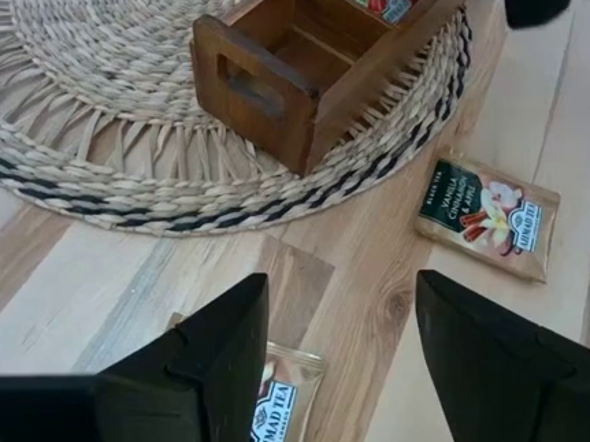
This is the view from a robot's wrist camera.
lateral/vertical alignment correction for the wooden tray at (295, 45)
I need it in metres. -> left: 0.017 / up: 0.061
Robot, how far forward along the approach axis is the wooden tray from your fingertips in metres? Leave out the unit. -> 0.199
